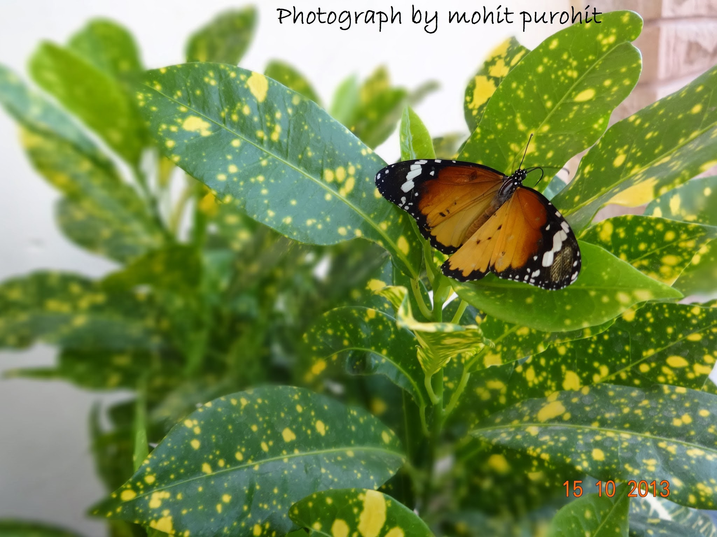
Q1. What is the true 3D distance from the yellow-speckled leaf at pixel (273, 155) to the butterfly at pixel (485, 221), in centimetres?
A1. Roughly 7.2 cm

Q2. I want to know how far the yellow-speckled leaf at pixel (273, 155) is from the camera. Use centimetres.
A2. Roughly 21.4 cm

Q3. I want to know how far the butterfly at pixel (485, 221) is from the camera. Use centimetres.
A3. Roughly 21.9 cm

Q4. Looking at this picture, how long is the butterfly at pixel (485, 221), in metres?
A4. Roughly 0.072 m

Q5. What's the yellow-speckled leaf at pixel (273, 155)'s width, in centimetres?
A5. Roughly 4.0 cm

